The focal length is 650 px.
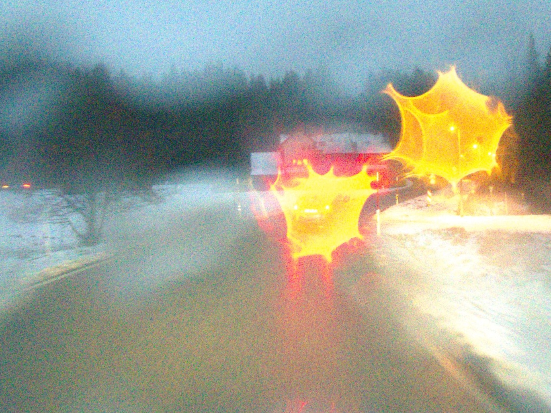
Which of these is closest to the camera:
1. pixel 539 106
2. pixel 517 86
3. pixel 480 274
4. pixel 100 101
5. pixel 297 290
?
pixel 297 290

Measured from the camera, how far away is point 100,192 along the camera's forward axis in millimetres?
36547

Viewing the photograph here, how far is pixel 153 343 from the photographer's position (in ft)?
22.6

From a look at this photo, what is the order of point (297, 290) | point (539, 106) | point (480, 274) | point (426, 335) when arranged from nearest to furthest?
point (426, 335) < point (297, 290) < point (480, 274) < point (539, 106)

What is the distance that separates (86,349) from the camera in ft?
21.5

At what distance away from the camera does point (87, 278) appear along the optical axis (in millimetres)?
12285

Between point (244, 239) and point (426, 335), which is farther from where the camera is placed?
point (244, 239)

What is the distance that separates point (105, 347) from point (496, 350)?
13.6 feet

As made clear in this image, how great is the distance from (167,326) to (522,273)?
783 centimetres

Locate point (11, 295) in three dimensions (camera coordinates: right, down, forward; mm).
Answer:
(-4259, 1364, 10428)

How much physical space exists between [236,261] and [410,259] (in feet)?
14.9

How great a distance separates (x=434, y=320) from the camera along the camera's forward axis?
8721mm

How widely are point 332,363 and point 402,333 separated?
1.78m

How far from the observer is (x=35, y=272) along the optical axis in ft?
43.1

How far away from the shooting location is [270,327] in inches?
301

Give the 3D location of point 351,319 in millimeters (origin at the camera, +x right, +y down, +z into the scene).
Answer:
(976, 1390, 8390)

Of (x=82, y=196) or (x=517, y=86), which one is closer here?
(x=82, y=196)

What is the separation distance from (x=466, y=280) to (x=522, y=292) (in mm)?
2394

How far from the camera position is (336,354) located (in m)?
6.63

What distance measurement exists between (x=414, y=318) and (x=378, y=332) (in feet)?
3.52

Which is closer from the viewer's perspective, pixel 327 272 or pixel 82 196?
pixel 327 272

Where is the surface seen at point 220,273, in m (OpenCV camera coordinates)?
(-1.12, 1.31, 13.31)

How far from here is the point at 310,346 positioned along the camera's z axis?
7003 mm
